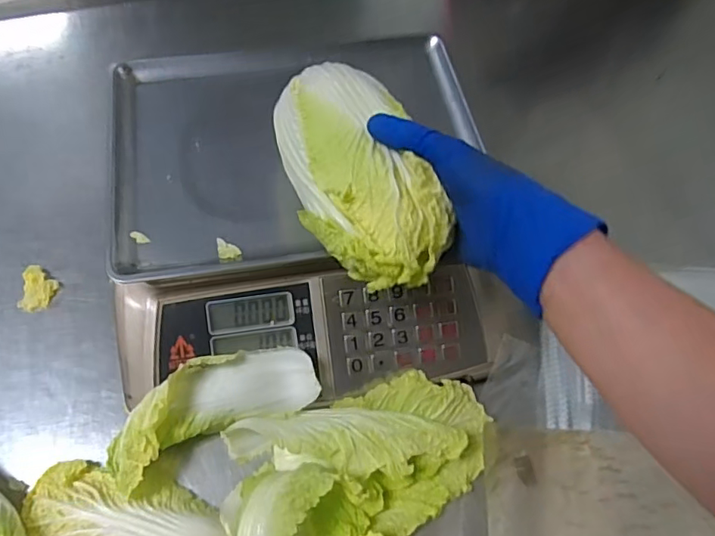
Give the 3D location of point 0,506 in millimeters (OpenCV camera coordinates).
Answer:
(-272, 182, 385)

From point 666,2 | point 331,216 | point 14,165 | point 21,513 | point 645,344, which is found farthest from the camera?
point 666,2

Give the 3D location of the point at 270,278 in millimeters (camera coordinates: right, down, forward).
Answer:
(-76, 9, 453)

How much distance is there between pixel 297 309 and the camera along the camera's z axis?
0.46 m

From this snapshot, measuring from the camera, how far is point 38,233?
54.2 centimetres

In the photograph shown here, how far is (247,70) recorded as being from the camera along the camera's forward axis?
541 mm

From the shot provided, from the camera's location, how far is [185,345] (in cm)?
43.9

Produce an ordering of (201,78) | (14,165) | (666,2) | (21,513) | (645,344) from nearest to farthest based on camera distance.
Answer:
1. (645,344)
2. (21,513)
3. (201,78)
4. (14,165)
5. (666,2)

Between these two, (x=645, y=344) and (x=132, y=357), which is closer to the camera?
(x=645, y=344)

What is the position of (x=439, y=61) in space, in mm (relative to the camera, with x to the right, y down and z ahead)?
(81, -210, 544)

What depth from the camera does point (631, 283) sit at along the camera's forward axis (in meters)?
0.29

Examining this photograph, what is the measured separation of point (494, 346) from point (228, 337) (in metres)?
0.24

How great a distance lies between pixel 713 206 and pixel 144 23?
115.7 centimetres

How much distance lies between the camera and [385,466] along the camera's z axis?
0.44 m

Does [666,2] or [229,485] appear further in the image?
[666,2]

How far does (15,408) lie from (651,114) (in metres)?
1.32

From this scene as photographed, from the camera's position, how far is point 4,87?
63.2 cm

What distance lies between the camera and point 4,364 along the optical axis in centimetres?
47.3

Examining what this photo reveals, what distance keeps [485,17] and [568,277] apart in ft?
2.60

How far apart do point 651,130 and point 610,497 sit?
1019 millimetres

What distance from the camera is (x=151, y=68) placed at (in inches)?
20.11

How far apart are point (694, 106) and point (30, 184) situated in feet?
4.00

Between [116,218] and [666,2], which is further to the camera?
[666,2]
